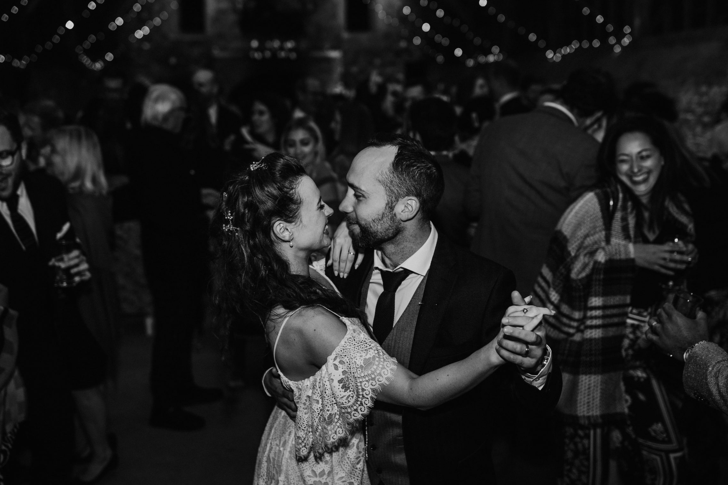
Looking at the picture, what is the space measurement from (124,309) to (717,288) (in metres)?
4.40

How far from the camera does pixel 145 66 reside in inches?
701

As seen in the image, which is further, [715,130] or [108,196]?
[715,130]

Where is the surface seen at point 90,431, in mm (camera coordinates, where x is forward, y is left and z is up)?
(3509, 1224, -846)

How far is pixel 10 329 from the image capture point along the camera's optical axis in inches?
91.9

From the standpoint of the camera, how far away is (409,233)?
6.66 ft

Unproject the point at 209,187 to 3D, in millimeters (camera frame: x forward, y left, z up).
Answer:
(4638, 916, 328)

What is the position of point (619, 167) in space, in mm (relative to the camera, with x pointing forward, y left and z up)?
(2796, -910, 268)

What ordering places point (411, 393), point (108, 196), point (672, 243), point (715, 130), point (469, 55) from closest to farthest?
point (411, 393)
point (672, 243)
point (108, 196)
point (715, 130)
point (469, 55)

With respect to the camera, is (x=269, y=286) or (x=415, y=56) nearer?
(x=269, y=286)

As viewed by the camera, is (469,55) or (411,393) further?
(469,55)

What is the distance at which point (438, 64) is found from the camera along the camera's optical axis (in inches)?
711

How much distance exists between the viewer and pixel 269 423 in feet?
6.78

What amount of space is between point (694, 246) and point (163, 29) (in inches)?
665

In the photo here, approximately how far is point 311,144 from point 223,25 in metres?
15.2

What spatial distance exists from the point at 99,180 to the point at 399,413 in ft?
7.54

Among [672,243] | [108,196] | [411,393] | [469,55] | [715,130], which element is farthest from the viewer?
[469,55]

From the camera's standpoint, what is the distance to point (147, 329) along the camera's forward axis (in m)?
5.88

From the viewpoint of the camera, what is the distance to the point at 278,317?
6.01ft

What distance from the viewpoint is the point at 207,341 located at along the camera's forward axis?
18.9 ft

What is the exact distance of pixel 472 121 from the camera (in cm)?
487

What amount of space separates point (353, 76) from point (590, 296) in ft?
53.8

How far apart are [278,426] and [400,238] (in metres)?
0.58
